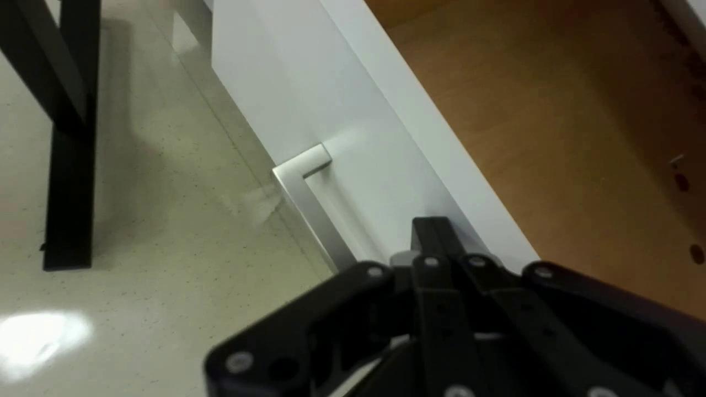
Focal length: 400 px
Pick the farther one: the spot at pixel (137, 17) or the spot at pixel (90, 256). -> spot at pixel (137, 17)
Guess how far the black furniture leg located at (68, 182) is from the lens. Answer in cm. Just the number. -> 78.8
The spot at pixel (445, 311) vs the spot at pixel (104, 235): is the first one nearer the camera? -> Yes
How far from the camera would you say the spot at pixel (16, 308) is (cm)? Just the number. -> 77.0
